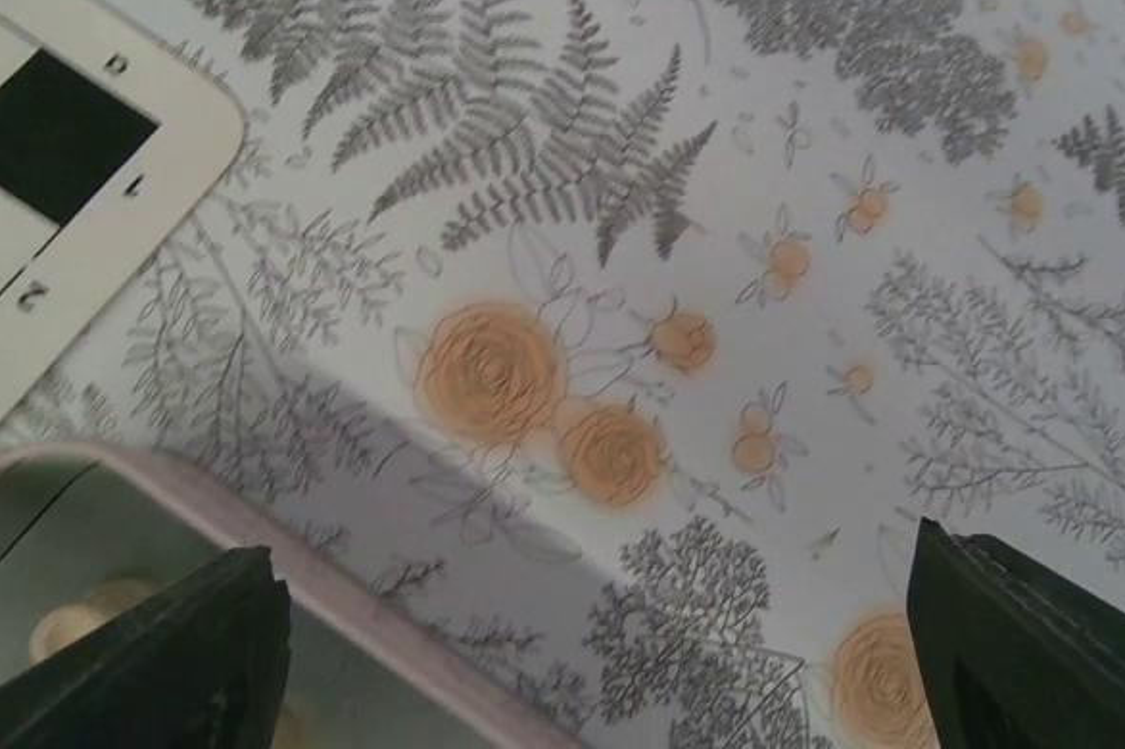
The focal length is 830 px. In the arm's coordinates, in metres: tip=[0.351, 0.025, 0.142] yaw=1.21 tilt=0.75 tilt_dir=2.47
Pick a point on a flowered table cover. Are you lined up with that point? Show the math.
Flowered table cover: at (803, 206)
Going straight down, the gripper lands at: (486, 546)
Error right in the image ~ 0.096 m
Error up in the image ~ 0.103 m
Image right, in the arm's axes = (cos(yaw), sin(yaw)) = (cos(1.21), sin(1.21)) = (0.353, 0.936)
Image up, in the arm's axes = (-sin(yaw), cos(yaw)) = (-0.936, 0.353)
Move = error right * image right + error up * image up = 0.096 * (0.353, 0.936) + 0.103 * (-0.936, 0.353) = (-0.063, 0.126) m
New position = tip + move = (0.351, 0.025) + (-0.063, 0.126) = (0.288, 0.151) m
Distance to move = sqrt((-0.063)**2 + 0.126**2) = 0.141 m
Lined up (within 0.02 m)? 0.141 >= 0.02, so no
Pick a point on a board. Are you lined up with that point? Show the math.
Board: at (12, 143)
Going straight down, the gripper lands at: (486, 546)
Error right in the image ~ -0.128 m
Error up in the image ~ 0.100 m
Image right, in the arm's axes = (cos(yaw), sin(yaw)) = (cos(1.21), sin(1.21)) = (0.353, 0.936)
Image up, in the arm's axes = (-sin(yaw), cos(yaw)) = (-0.936, 0.353)
Move = error right * image right + error up * image up = -0.128 * (0.353, 0.936) + 0.100 * (-0.936, 0.353) = (-0.139, -0.085) m
New position = tip + move = (0.351, 0.025) + (-0.139, -0.085) = (0.212, -0.060) m
Distance to move = sqrt((-0.139)**2 + (-0.085)**2) = 0.163 m
Lined up (within 0.02 m)? 0.163 >= 0.02, so no
